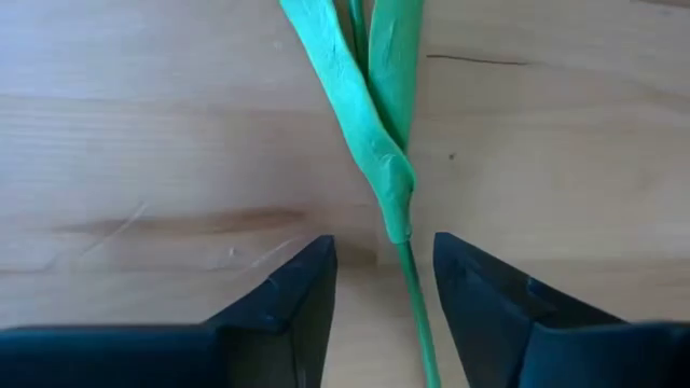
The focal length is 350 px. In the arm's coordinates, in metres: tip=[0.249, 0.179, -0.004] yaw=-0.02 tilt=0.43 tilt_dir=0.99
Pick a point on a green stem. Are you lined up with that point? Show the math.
Green stem: at (413, 291)
Where the gripper would land: (371, 247)
Gap right in the picture ≈ 0.014 m
Gap up in the picture ≈ -0.015 m
Picture right, in the arm's axes = (cos(yaw), sin(yaw)) = (cos(-0.02), sin(-0.02)) = (1.000, -0.020)
Picture up, in the arm's axes = (-sin(yaw), cos(yaw)) = (0.020, 1.000)
Move = gap right · picture right + gap up · picture up = 0.014 · (1.000, -0.020) + (-0.015) · (0.020, 1.000) = (0.014, -0.015) m
New position = tip + move = (0.249, 0.179) + (0.014, -0.015) = (0.263, 0.164) m
Distance to move = √(0.014² + (-0.015)²) = 0.021 m
Lined up (within 0.02 m)? 0.021 ≥ 0.02, so no
